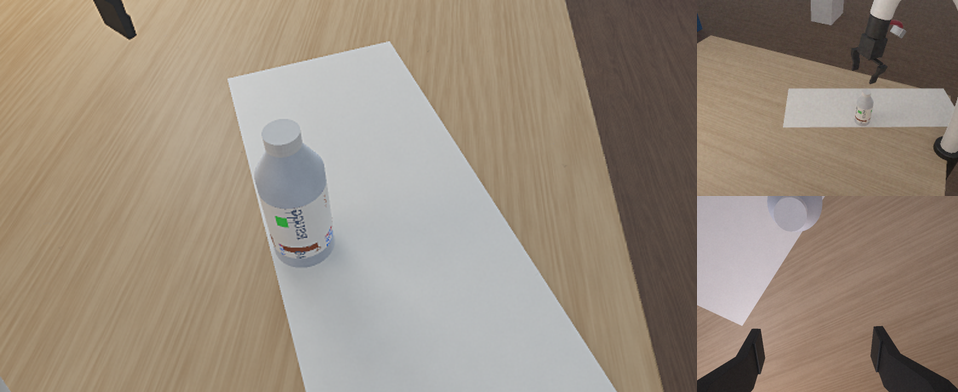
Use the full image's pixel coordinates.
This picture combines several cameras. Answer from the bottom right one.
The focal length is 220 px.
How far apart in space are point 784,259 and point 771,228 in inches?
2.15

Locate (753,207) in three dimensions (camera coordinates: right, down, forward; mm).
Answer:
(-111, -130, 323)

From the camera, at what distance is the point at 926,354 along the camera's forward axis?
1.696 ft

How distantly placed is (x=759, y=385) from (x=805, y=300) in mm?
306

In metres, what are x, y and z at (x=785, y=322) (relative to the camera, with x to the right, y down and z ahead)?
(-0.088, 0.061, 0.454)

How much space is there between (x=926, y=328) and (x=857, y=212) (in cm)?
28.6

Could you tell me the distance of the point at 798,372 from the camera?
54.5 centimetres

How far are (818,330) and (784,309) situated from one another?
0.090 metres

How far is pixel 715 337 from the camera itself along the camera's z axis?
473 mm

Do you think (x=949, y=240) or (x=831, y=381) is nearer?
(x=949, y=240)

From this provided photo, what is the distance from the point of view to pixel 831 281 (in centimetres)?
40.2

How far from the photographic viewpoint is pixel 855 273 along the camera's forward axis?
0.395 metres

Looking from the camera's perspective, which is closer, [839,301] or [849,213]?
[849,213]

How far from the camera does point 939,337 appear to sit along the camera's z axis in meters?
0.488

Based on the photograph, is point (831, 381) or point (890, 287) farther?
point (831, 381)

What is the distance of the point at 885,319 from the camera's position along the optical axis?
455mm

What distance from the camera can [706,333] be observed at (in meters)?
0.464
